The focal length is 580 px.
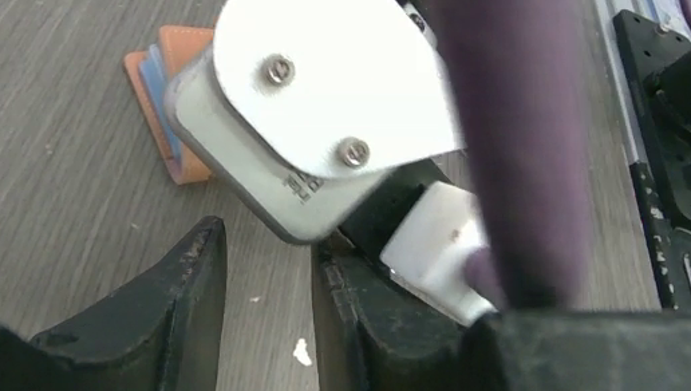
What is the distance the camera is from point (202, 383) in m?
0.100

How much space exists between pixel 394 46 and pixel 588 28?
0.412 meters

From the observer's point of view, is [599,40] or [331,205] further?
[599,40]

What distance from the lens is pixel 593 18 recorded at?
0.471 meters

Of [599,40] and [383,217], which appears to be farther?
[599,40]

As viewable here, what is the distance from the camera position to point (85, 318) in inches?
3.16

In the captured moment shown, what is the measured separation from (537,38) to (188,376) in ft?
0.211

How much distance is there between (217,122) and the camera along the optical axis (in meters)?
0.100

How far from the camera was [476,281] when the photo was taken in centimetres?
9.6

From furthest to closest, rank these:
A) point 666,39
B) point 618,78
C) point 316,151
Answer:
1. point 666,39
2. point 618,78
3. point 316,151

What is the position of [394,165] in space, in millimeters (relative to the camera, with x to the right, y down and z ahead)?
(8, -5, 104)

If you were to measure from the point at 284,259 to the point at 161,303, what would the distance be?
0.520ft

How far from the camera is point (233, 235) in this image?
240 millimetres

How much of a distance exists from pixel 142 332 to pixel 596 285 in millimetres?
290

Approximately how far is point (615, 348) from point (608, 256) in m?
0.323

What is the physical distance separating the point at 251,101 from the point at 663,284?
0.314 meters

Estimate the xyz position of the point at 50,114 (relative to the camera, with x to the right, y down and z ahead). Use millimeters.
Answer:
(-125, -34, 230)

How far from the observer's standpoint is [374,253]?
11.2 centimetres

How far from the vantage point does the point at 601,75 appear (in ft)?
1.412

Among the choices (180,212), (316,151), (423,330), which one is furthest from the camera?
(180,212)

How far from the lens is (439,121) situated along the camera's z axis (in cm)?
10.5

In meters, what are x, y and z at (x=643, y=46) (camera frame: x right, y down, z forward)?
(0.223, -0.113, 0.457)

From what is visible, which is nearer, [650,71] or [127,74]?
[127,74]
